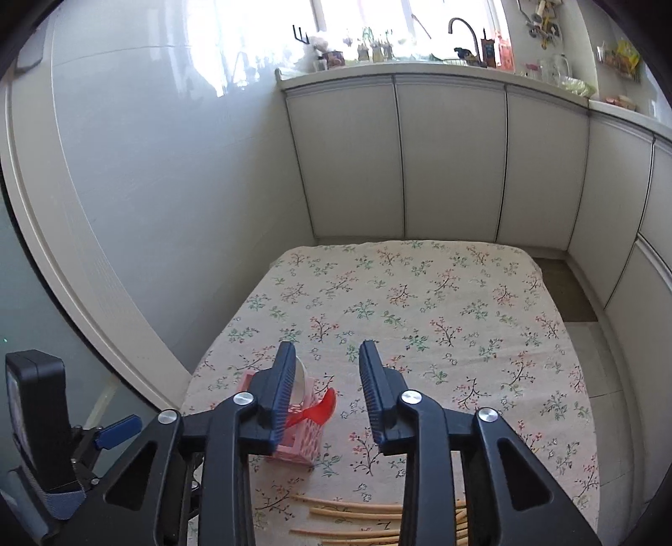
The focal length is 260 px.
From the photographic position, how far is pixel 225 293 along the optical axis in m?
0.613

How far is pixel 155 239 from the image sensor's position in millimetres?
400

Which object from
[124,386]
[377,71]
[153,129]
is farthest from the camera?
[377,71]

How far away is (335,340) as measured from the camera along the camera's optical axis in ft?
1.294

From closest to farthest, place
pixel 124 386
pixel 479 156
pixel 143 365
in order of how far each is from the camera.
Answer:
pixel 124 386 < pixel 143 365 < pixel 479 156

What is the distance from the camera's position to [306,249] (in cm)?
60.9

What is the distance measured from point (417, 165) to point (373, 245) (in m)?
0.472

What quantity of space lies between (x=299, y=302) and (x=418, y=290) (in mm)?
220

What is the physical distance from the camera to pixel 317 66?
3.027 feet

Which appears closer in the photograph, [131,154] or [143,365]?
[143,365]

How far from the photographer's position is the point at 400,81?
0.636 metres

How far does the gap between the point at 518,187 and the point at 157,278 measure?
114.4 cm

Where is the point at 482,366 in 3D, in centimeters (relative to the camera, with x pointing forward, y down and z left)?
(30.7, 11.7, -22.0)

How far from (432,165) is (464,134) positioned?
175mm

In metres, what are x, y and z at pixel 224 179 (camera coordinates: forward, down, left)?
(0.565, -0.259, 0.258)

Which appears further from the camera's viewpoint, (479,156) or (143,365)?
(479,156)

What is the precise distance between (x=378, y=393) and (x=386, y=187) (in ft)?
3.087

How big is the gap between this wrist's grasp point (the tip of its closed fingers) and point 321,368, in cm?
24.6

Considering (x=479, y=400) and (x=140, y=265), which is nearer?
(x=479, y=400)

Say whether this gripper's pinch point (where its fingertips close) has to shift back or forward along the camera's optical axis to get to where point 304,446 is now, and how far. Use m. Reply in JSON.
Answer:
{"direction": "forward", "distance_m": 0.080}

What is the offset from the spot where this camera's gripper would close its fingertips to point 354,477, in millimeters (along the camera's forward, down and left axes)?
(98, 181, -29)

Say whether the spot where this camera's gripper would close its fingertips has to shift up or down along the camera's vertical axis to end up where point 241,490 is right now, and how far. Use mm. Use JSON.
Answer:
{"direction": "down", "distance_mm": 16}

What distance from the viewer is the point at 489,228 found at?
87.8 centimetres

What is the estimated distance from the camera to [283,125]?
31.48 inches

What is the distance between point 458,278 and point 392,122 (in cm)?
62.1

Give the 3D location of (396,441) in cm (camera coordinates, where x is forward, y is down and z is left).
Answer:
(6.7, 4.9, -2.1)

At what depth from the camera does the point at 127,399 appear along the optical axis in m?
0.229
